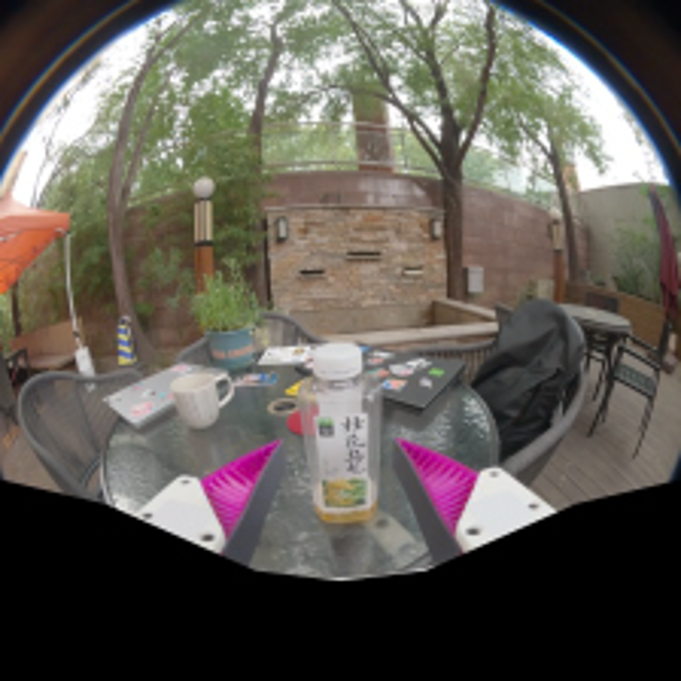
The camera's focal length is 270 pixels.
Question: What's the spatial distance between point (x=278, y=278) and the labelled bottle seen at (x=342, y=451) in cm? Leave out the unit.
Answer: 344.8

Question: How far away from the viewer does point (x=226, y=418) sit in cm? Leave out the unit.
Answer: 45.9

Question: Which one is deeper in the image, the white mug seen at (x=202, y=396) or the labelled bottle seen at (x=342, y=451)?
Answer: white mug

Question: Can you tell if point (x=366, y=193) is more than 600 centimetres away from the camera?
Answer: No.

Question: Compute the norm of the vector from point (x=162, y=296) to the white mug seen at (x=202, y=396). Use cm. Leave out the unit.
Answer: 353.0

